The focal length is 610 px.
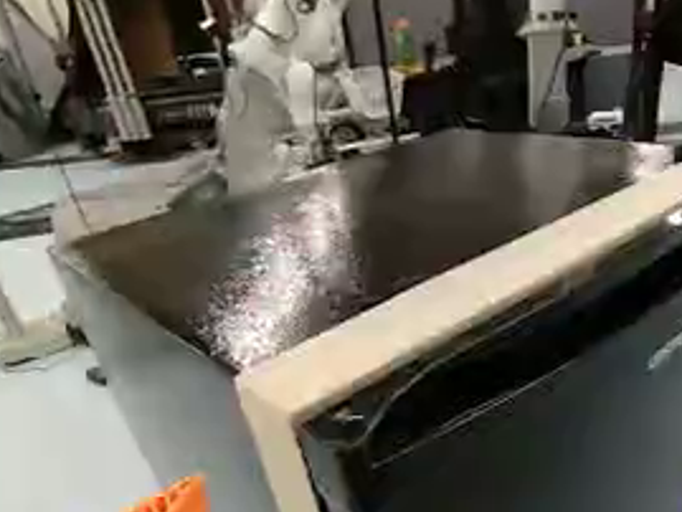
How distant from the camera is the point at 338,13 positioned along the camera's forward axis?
2628 mm

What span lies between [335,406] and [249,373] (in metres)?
0.051

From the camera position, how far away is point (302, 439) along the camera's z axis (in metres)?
0.242

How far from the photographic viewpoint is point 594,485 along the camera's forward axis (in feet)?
1.048

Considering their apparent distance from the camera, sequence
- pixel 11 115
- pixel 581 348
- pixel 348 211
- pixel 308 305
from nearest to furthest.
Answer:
pixel 581 348 → pixel 308 305 → pixel 348 211 → pixel 11 115

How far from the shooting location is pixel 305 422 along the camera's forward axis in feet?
0.803

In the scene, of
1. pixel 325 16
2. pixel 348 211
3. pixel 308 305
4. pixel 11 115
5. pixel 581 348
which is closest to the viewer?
pixel 581 348

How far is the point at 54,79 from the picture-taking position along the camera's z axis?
21.101 feet

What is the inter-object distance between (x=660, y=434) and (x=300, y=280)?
25.3cm

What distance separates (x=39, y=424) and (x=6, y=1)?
554.7 cm

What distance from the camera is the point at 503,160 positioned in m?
0.583

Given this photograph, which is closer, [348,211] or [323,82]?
[348,211]

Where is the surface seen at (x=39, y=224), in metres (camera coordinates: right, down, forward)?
(-1.846, -0.156, 4.306)

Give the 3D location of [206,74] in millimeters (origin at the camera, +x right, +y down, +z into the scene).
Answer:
(-1010, -1390, 5405)

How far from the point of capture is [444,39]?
322.7cm

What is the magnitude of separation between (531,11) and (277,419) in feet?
6.533

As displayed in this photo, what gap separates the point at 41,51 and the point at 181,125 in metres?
1.729

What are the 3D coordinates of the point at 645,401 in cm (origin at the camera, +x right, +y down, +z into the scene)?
(18.3, 8.7, 33.4)

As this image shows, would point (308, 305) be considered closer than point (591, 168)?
Yes

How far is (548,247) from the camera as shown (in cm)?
34.9

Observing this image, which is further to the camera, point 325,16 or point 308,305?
point 325,16

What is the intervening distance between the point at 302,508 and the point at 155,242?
11.00 inches

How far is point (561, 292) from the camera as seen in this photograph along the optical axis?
0.980ft
